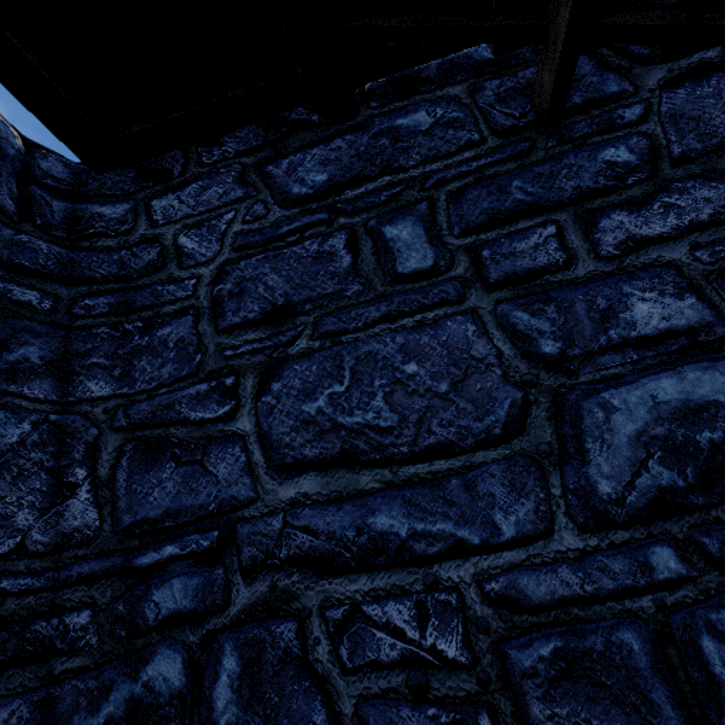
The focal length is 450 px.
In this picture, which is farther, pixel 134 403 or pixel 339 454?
pixel 134 403

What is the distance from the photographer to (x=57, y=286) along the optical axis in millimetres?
2496

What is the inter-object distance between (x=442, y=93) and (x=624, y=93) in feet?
3.23

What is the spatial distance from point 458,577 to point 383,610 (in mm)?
324

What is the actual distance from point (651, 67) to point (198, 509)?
10.8ft

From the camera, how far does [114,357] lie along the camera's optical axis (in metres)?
2.46

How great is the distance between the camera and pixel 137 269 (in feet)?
8.72

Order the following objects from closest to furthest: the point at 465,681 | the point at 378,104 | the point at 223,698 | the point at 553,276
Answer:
the point at 465,681 → the point at 223,698 → the point at 553,276 → the point at 378,104

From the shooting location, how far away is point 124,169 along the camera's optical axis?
294 cm

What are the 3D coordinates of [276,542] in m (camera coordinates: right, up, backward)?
(-0.38, -0.77, -2.03)

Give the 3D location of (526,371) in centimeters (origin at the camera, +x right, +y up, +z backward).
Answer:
(73, -3, -206)

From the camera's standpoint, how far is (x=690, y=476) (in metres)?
1.83

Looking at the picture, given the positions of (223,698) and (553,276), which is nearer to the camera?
(223,698)

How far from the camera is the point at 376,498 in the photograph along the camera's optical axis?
2.01 metres

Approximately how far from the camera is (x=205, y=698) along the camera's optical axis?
1902 mm

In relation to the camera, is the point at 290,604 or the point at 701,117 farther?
the point at 701,117

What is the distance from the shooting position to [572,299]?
212cm

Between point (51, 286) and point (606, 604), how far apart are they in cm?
301

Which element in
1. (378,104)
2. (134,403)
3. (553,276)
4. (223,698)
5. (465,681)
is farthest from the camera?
(378,104)

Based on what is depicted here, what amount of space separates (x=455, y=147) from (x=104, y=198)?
223 centimetres

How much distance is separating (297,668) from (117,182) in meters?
2.94

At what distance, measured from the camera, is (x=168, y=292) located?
8.40ft

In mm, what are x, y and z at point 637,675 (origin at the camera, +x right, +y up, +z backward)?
(941, -1065, -1681)
